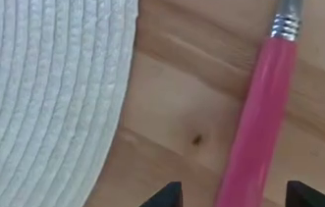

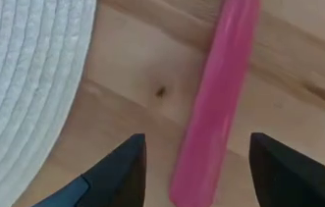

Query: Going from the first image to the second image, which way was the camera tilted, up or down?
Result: down
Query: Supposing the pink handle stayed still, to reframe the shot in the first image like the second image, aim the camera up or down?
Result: down
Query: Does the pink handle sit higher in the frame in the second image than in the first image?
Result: yes
